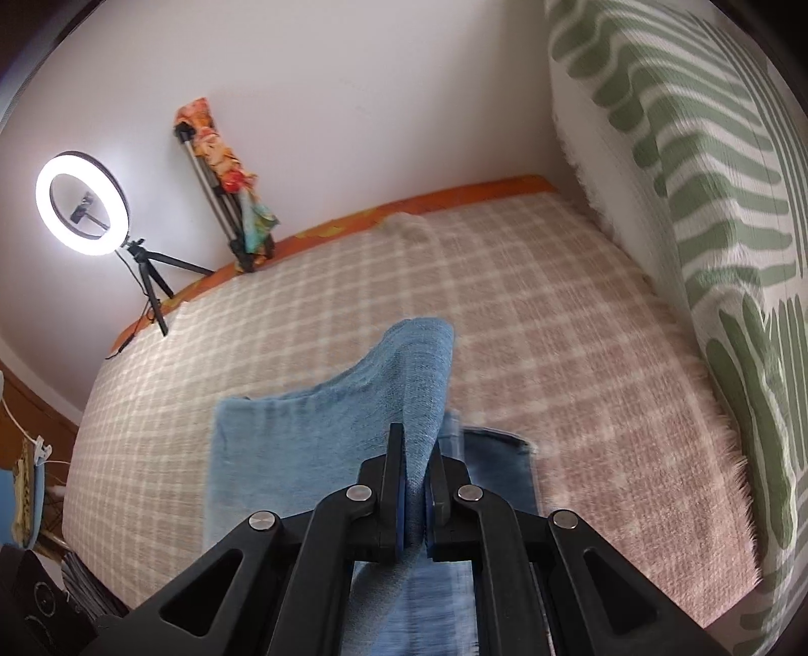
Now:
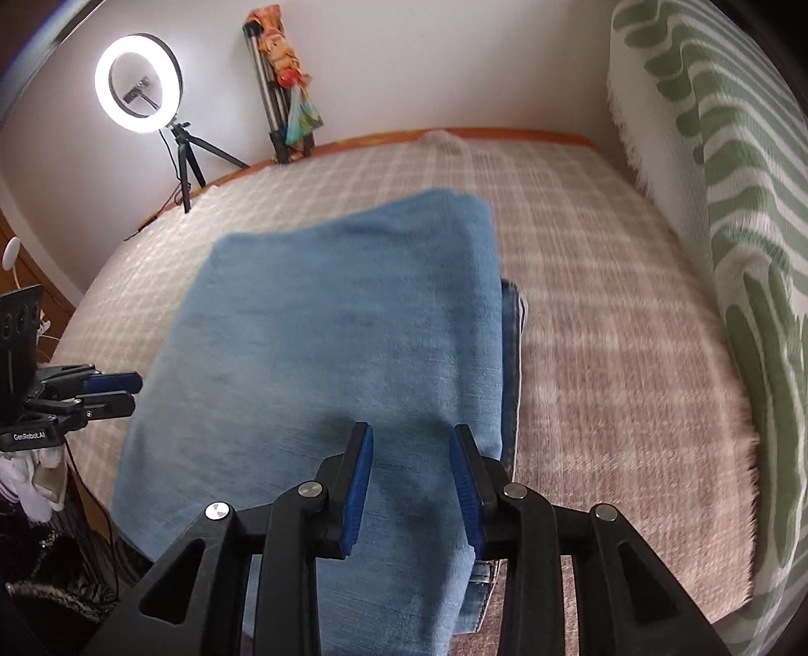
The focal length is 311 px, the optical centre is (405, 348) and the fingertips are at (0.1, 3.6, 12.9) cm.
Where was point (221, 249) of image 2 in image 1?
[224, 419]
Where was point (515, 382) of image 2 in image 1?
[536, 499]
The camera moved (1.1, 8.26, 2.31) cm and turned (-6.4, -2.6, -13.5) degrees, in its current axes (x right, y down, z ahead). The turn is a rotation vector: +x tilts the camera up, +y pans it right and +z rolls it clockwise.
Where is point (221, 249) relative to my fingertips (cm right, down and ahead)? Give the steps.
Match in image 1: (224, 419)
Lens distortion: too large to triangulate
Estimated depth ≈ 22.2 cm
Right of the camera ≈ -15.8 cm
Down from the camera ≈ -8.5 cm
Offset = (right, down, depth) − fingertips = (-15.8, -8.5, 22.2) − (0.1, 3.6, 12.9) = (-15.9, -12.1, 9.3) cm
Between the fingers? no
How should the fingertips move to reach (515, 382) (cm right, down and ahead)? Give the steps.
Match in image 1: (536, 499)
Lens distortion: too large to triangulate
Estimated depth ≈ 13.3 cm
Right of the camera ≈ 4.9 cm
Down from the camera ≈ 1.5 cm
Offset = (right, down, depth) − fingertips = (4.9, 1.5, 13.3) − (0.1, 3.6, 12.9) = (4.8, -2.1, 0.4) cm
Between the fingers? no
